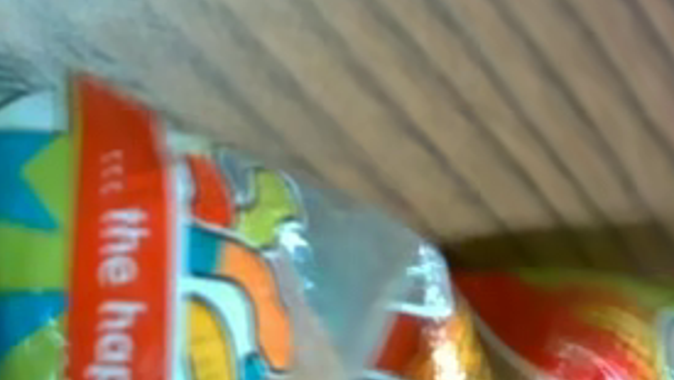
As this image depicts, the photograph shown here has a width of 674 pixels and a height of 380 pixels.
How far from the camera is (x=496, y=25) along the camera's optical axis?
0.398 feet

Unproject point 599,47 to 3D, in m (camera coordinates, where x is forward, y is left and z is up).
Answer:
(0.135, -0.039, 0.022)

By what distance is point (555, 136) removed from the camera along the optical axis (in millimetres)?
135

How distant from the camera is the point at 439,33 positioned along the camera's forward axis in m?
0.12

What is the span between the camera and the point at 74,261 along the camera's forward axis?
70 millimetres

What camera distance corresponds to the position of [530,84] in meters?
0.13

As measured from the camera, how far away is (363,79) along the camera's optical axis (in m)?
0.11

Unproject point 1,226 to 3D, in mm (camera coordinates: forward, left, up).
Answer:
(69, 31, -3)

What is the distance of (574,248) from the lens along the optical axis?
0.15 m

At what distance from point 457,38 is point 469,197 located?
0.02m

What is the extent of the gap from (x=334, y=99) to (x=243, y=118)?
1.4cm

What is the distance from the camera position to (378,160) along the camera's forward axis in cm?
11.5

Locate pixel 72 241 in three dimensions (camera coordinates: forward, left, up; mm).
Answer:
(71, 24, -5)

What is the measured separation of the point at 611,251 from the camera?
0.15 metres

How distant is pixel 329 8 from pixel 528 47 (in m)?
0.04
